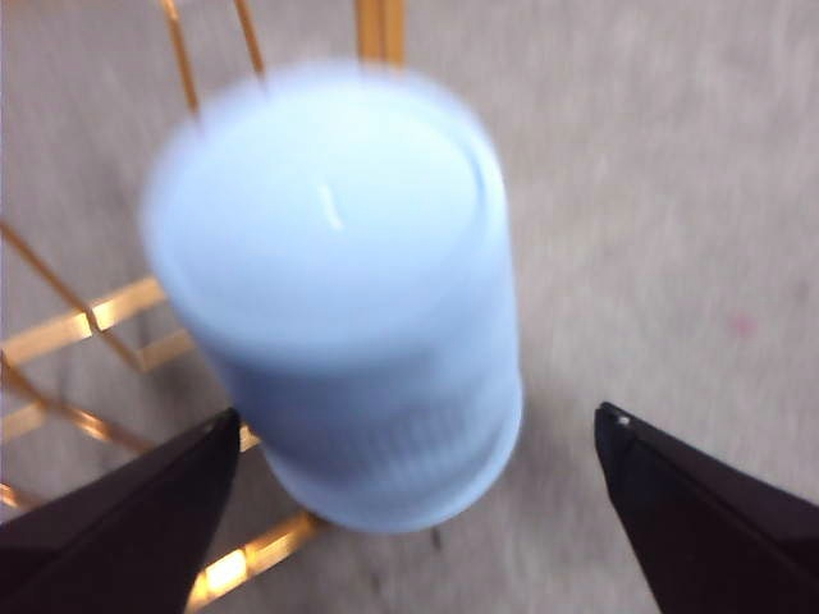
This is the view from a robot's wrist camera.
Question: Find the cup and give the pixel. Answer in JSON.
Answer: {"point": [347, 280]}

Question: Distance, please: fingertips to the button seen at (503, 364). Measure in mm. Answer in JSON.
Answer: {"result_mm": null}

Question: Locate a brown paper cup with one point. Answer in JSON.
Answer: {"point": null}

